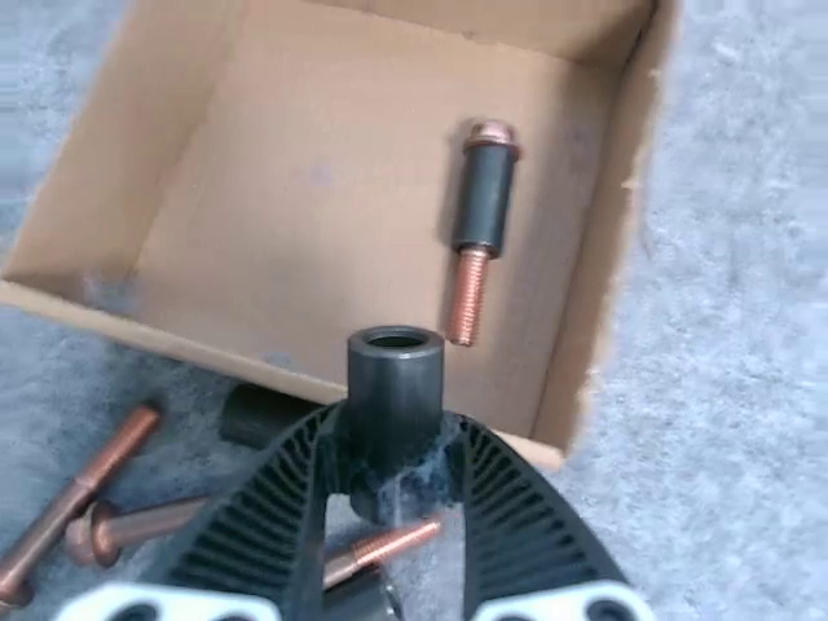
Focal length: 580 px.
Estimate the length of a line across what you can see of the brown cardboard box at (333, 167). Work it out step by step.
Real size ≈ 15.7 cm
Edges: (80, 115), (628, 229)
Size in pixels = √((628 - 80)² + (229 - 115)²) = 560 px
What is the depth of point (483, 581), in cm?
8.2
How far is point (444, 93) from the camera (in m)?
0.219
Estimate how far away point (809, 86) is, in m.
0.216
